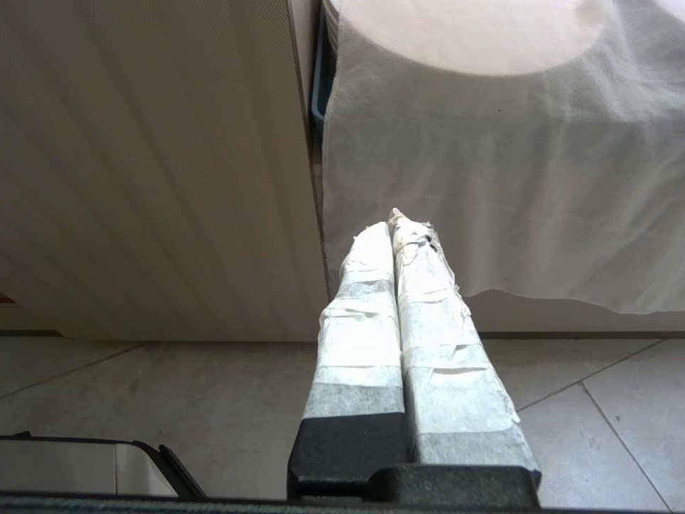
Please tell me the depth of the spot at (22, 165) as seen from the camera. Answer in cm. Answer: 37.6
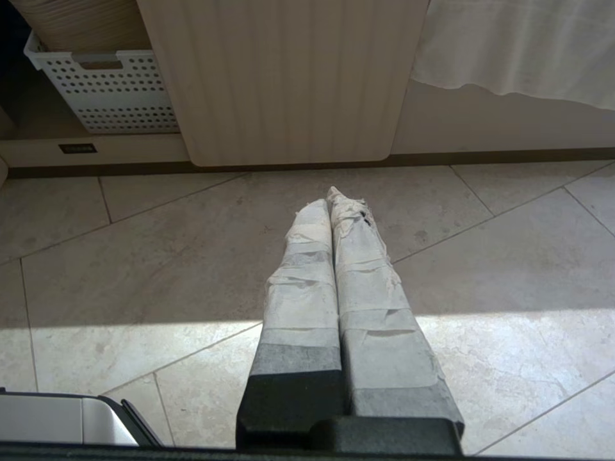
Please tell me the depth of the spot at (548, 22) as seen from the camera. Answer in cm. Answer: 63.7
